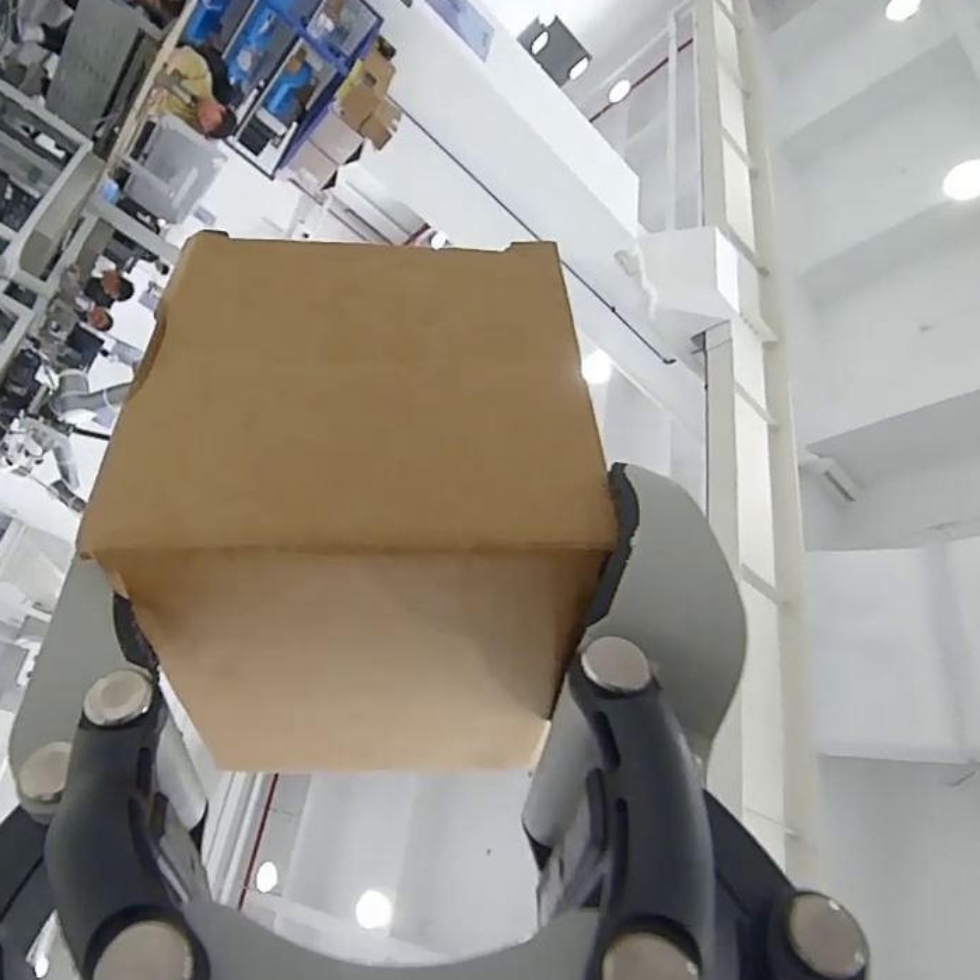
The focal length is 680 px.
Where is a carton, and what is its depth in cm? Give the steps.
Location: (339, 409)
Edges: (91, 500), (613, 513)
Apparent size = √((613 - 91)² + (513 - 500)²) = 522 px
Actual size ≈ 7.9 cm
Distance from the camera = focal length · actual size / apparent size = 680 · 7.9 / 522 = 10.3 cm
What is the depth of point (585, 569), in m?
0.106
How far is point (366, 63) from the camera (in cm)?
416.0
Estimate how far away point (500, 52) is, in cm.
438.1
